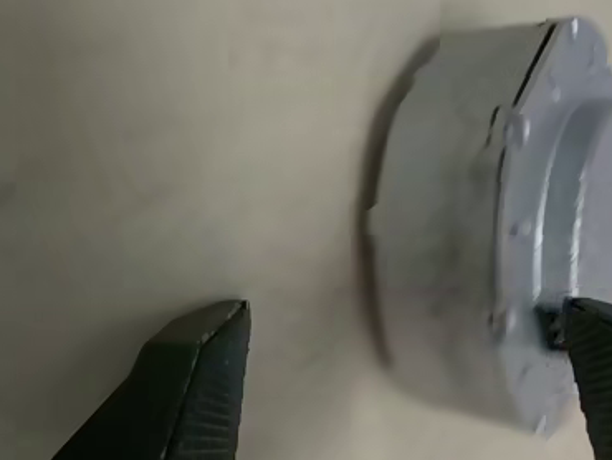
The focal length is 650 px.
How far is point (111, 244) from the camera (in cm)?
8.6
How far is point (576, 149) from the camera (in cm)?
11.5
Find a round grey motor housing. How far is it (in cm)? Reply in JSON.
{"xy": [502, 219], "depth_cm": 10.8}
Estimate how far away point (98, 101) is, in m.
0.082
